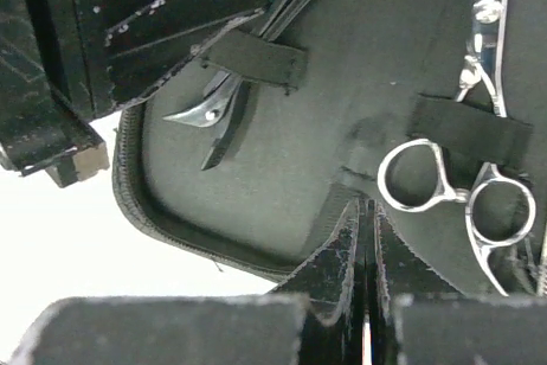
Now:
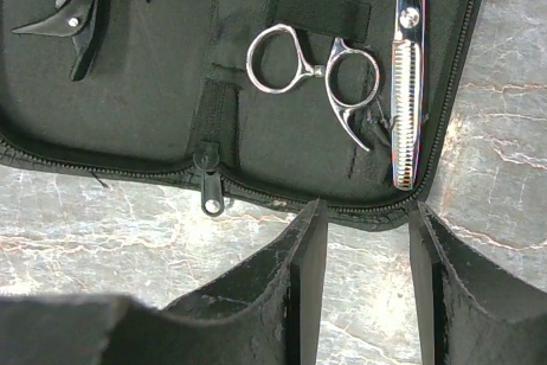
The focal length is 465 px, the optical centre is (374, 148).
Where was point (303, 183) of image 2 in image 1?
hidden
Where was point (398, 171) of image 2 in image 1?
hidden
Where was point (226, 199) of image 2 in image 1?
hidden
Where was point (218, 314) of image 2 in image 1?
on the gripper
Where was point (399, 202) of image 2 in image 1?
hidden
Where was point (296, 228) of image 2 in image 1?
on the gripper
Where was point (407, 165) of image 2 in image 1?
out of view
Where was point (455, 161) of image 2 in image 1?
out of view
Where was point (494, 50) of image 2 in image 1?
out of view
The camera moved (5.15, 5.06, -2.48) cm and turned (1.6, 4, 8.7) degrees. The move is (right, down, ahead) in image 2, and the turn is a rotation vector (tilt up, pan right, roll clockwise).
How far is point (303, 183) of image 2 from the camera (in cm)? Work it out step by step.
In image 1: hidden, so can't triangulate
Depth ≈ 21.2 cm
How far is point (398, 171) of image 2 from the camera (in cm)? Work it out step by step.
In image 1: hidden, so can't triangulate
Depth ≈ 20.6 cm
